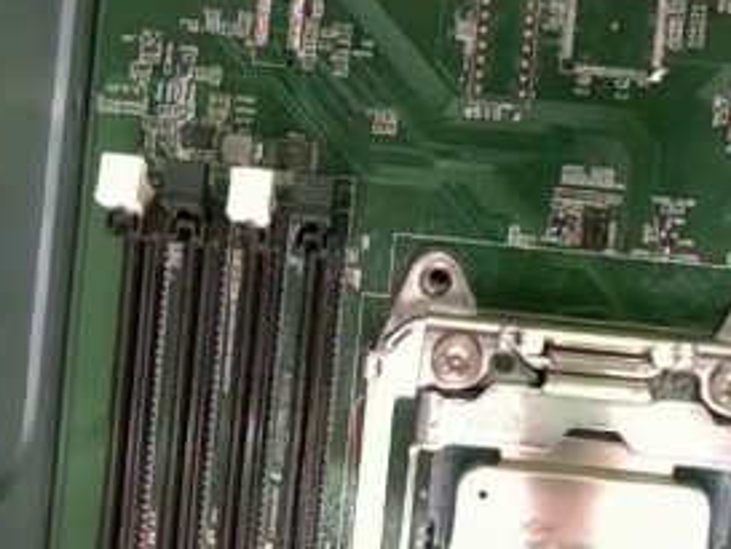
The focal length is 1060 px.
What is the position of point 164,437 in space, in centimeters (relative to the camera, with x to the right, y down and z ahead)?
(-3.3, 2.7, 19.0)

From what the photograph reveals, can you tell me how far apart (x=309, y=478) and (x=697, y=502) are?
0.214ft

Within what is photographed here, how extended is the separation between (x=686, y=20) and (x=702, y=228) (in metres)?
0.036

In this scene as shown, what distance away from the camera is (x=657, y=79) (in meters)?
0.173

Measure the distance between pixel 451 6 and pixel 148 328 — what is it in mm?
75

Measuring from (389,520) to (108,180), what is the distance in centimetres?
7.4

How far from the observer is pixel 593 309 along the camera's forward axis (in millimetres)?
179

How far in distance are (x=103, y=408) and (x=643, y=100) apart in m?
0.106

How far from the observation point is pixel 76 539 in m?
0.195

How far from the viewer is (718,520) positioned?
17.7 centimetres

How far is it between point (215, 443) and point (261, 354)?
0.017 metres

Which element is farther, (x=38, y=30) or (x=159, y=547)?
(x=159, y=547)

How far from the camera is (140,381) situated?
0.188 metres

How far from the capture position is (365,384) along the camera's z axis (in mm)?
184

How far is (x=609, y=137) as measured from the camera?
176mm

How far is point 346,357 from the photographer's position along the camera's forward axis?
0.606 feet

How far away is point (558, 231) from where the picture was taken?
0.179 metres

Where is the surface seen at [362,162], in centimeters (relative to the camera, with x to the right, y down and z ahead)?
(0.0, -1.9, 18.2)

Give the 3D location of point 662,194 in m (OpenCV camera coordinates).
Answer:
(0.051, -0.014, 0.175)
